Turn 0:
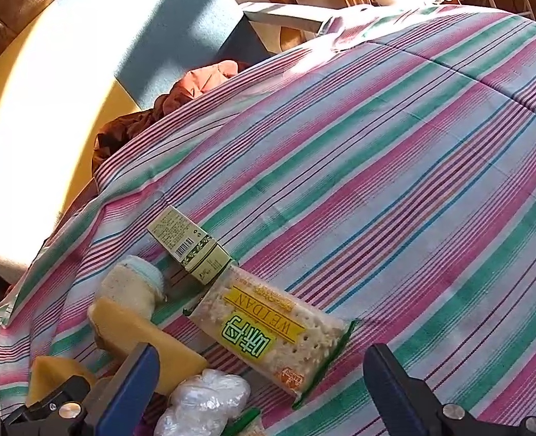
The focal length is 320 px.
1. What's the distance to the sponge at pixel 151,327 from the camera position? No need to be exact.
6 inches
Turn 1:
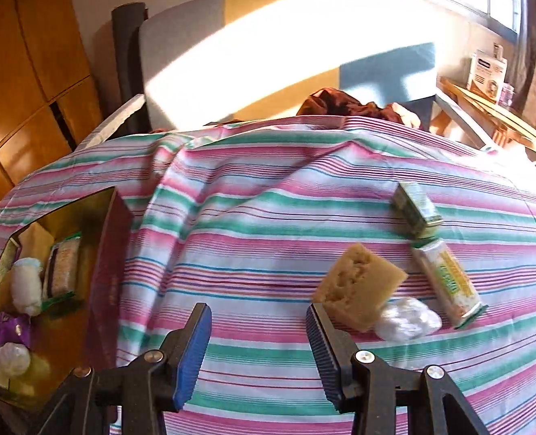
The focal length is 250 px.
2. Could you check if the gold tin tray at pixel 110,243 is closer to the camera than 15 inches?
yes
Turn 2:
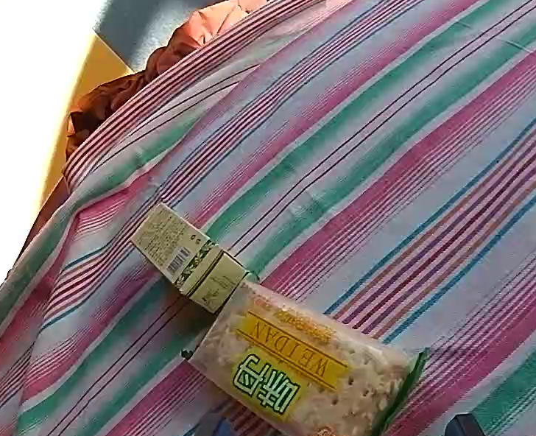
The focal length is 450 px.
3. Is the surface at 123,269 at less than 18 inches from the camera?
yes
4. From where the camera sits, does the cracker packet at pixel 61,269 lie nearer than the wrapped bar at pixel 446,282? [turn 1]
no
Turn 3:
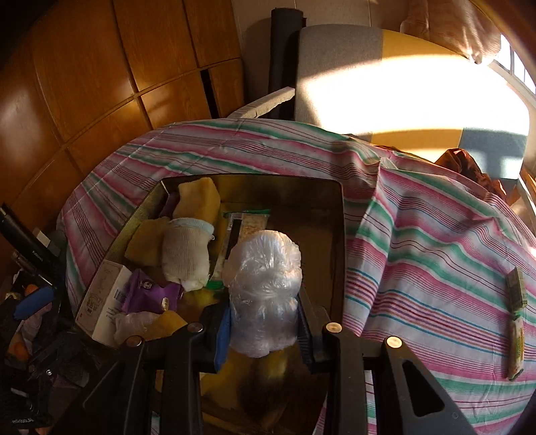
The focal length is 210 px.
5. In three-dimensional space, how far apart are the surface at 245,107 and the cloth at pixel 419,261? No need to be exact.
28 inches
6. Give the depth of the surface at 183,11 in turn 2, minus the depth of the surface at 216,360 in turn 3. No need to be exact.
28 inches
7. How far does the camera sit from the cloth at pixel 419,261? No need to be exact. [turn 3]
8 inches
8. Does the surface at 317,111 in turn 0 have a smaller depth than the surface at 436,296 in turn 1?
no
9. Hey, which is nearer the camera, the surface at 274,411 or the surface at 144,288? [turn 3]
the surface at 274,411
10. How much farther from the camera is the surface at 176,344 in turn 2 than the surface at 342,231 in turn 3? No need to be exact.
2 inches
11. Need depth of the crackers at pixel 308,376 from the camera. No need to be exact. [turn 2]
7 inches
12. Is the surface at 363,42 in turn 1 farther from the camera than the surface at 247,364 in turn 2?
yes
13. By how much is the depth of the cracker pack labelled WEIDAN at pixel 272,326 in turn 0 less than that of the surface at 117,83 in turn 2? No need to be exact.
16 inches
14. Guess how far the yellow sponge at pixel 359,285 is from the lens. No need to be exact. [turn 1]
8 inches
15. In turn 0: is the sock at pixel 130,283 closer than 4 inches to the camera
no
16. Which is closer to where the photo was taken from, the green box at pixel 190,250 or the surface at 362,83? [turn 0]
the green box at pixel 190,250
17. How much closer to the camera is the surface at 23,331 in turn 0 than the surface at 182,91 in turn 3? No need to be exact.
19 inches
